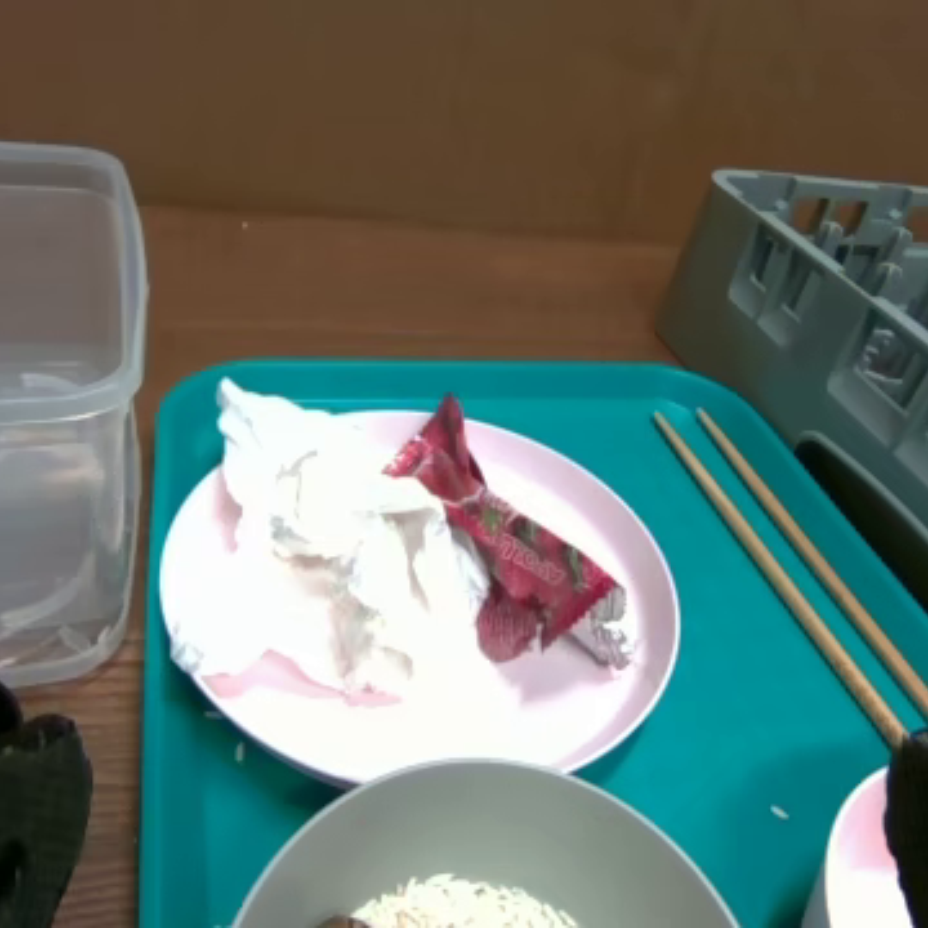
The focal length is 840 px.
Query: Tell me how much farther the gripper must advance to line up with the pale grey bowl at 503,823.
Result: 85 millimetres
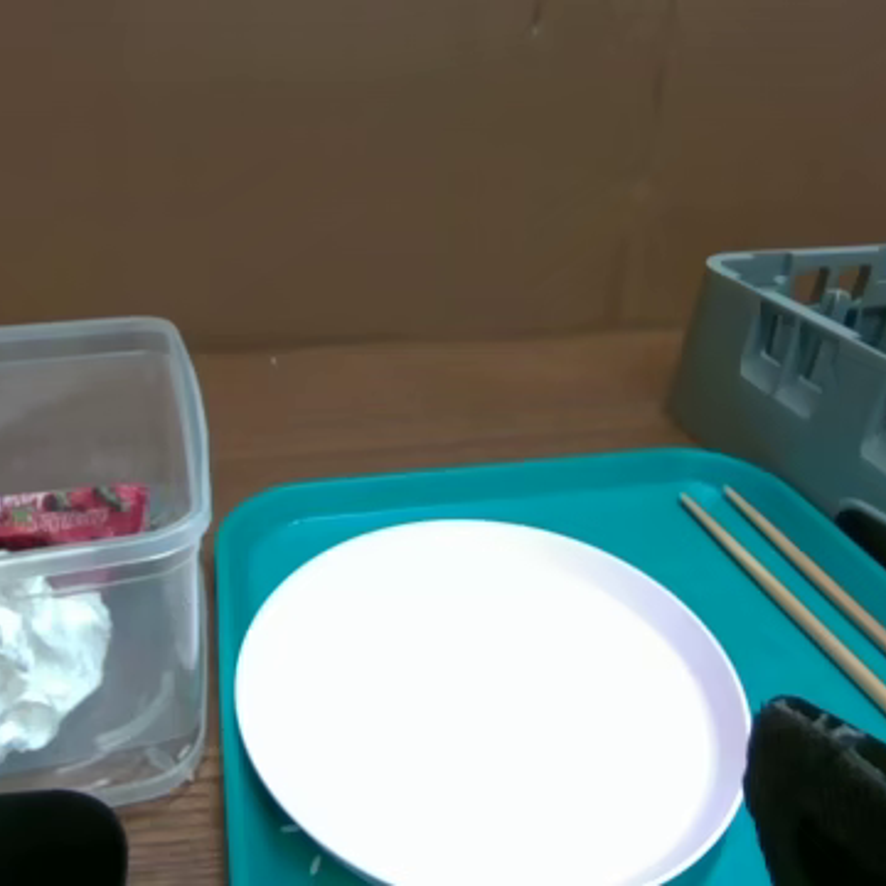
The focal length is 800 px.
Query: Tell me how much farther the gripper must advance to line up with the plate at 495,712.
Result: 156 millimetres
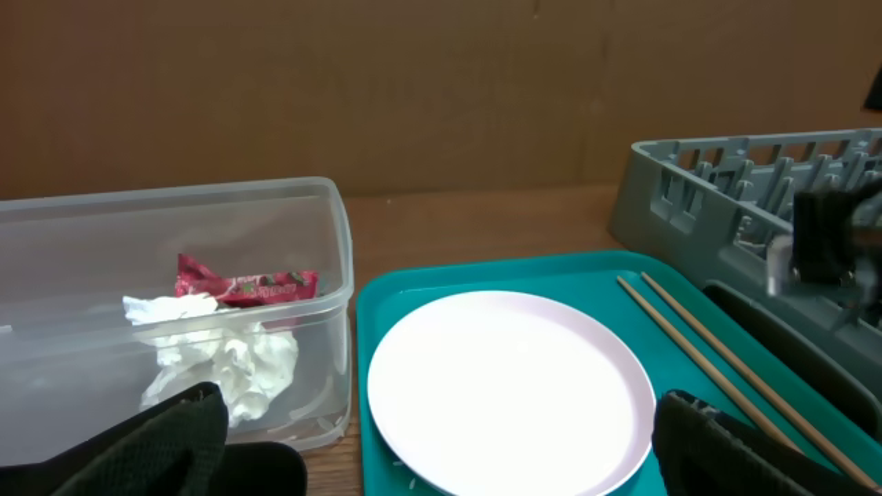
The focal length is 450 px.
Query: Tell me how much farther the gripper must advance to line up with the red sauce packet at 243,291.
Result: 222 millimetres
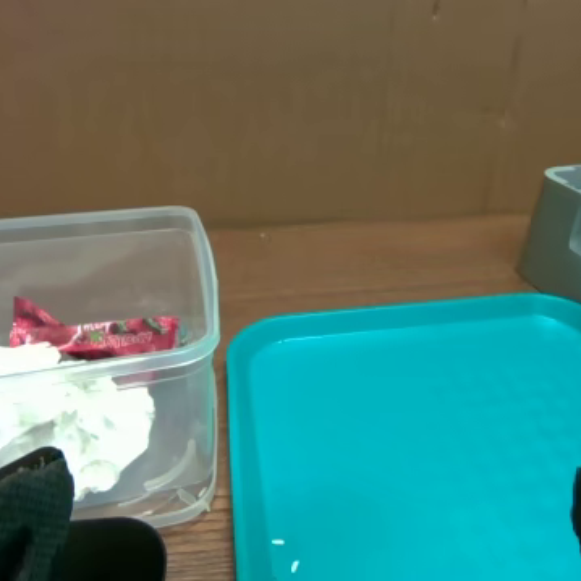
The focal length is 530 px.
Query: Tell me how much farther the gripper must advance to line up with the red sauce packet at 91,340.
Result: 221 millimetres
